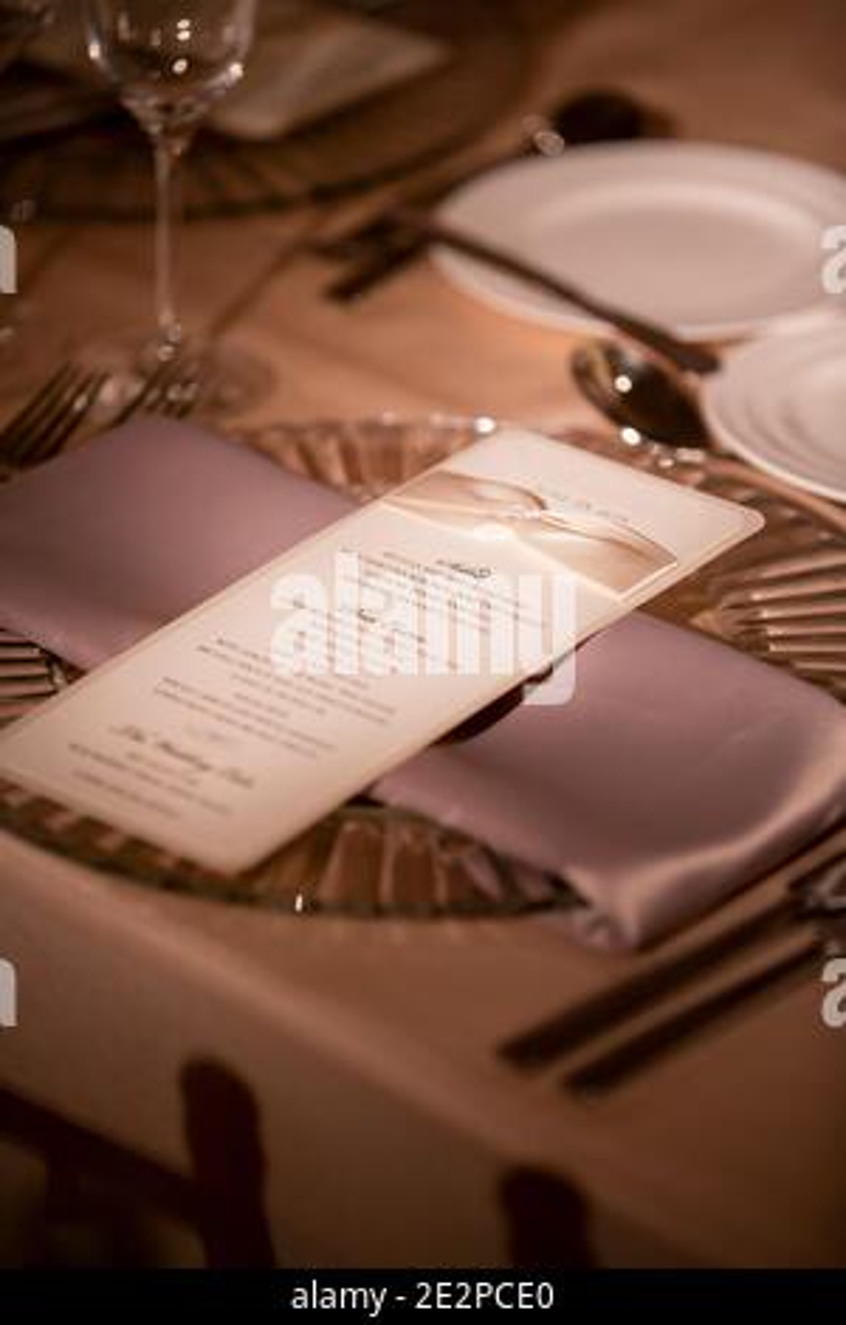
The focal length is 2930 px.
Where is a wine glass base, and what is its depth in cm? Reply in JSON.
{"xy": [176, 376], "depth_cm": 114.0}
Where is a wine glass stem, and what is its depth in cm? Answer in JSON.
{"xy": [164, 241], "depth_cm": 114.4}
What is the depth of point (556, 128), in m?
1.35
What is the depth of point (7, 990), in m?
0.95
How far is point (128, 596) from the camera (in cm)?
96.3
